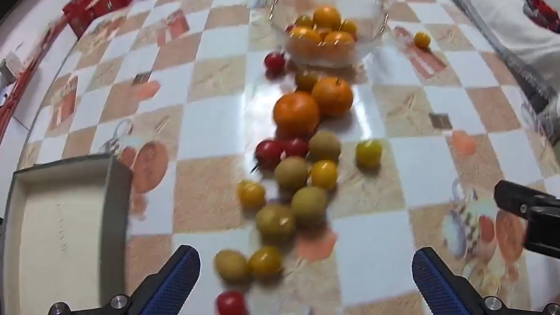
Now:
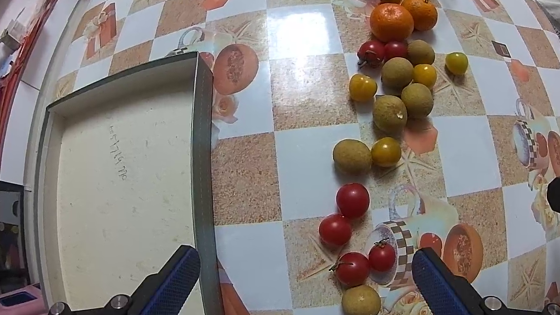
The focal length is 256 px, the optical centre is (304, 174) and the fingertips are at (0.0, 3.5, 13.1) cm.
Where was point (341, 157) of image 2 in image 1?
[218, 268]
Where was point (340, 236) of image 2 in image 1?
out of view
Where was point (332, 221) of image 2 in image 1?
out of view
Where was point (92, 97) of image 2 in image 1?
[45, 175]
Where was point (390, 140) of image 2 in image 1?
[270, 251]
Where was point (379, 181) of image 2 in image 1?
[263, 289]
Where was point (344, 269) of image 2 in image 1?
out of view
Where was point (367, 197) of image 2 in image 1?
[244, 306]
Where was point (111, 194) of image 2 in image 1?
[55, 265]
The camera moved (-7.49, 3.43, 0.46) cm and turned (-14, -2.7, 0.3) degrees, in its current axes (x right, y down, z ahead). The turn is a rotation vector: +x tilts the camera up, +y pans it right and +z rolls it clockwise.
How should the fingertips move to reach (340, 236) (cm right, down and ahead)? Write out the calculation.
In image 1: out of view, so can't triangulate
Depth by eye ≈ 16.1 cm
Right of the camera ≈ 2.3 cm
Down from the camera ≈ 4.1 cm
Offset = (right, down, depth) - fingertips = (2.3, 4.1, 16.1) - (0.0, 3.5, 13.1) = (2.3, 0.6, 3.0) cm
Between the fingers? no
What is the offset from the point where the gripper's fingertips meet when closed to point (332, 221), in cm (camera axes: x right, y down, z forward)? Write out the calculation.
In image 1: out of view, so can't triangulate
Depth by eye ≈ 16.3 cm
Right of the camera = (x - centre x) · depth / focal length = (332 - 304) · 16.3 / 256 = 1.8 cm
Down from the camera = (y - centre y) · depth / focal length = (221 - 174) · 16.3 / 256 = 3.0 cm
Offset = (right, down, depth) - fingertips = (1.8, 3.0, 16.3) - (0.0, 3.5, 13.1) = (1.8, -0.5, 3.2) cm
Between the fingers? no
